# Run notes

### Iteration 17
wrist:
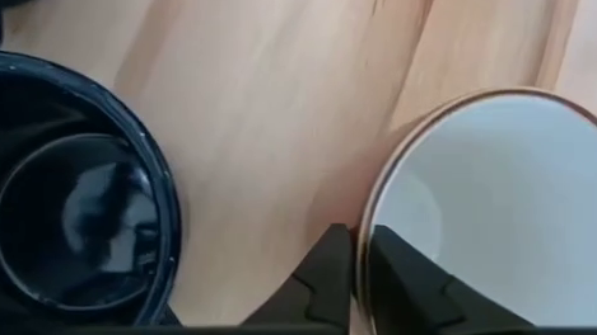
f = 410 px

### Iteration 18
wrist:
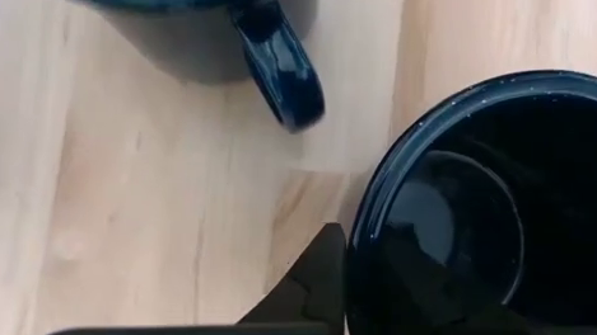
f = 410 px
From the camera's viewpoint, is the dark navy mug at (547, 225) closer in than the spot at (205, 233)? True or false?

true

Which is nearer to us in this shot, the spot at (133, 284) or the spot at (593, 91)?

the spot at (593, 91)

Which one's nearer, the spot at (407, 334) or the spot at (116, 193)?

the spot at (407, 334)

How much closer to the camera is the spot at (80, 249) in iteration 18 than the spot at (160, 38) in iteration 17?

1.4 inches

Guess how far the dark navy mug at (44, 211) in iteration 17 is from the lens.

7.8 inches

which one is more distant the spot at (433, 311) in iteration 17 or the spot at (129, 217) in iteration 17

the spot at (129, 217) in iteration 17

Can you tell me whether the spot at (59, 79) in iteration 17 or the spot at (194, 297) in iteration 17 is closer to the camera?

the spot at (59, 79) in iteration 17

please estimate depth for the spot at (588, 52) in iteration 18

7.2 inches

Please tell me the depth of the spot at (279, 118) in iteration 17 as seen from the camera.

8.7 inches

